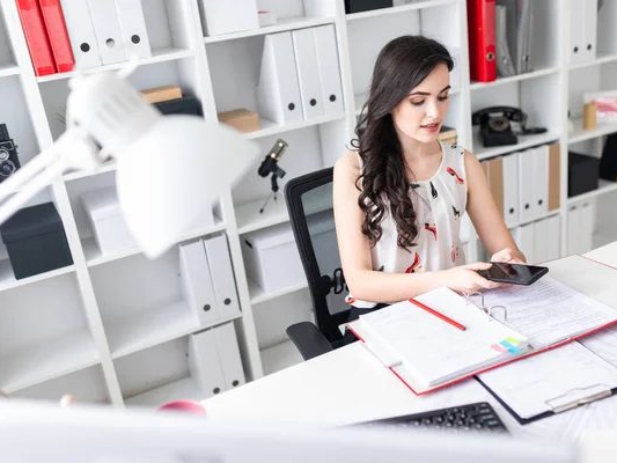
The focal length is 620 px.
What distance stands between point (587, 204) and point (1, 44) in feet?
9.47

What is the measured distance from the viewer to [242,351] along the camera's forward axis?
108 inches

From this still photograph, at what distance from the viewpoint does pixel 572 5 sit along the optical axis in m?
2.86

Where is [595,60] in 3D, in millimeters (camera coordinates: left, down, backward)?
(-1398, -832, -3028)

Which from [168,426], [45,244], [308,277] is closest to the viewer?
[168,426]

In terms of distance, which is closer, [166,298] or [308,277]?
[308,277]

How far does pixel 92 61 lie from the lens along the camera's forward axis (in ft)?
6.86

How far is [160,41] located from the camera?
2467 millimetres

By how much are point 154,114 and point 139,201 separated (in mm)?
95

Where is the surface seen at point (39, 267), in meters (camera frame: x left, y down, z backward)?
(0.95, 0.13, -2.21)

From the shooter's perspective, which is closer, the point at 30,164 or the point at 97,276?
the point at 30,164

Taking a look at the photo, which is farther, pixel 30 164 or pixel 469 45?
pixel 469 45

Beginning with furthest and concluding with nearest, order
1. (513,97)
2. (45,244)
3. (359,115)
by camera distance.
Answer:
1. (513,97)
2. (359,115)
3. (45,244)

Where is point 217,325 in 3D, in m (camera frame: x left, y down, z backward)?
(0.38, 0.39, -2.58)

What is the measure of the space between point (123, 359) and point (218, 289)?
1.91 feet

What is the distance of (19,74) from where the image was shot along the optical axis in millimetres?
2075

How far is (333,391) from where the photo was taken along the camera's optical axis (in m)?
1.28

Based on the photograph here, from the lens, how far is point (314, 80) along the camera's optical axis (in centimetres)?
245

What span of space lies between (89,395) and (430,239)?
1.72 meters

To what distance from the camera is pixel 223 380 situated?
8.64 ft

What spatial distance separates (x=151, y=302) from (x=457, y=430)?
188cm

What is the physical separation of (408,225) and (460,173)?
0.84ft

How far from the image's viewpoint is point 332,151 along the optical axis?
2769mm
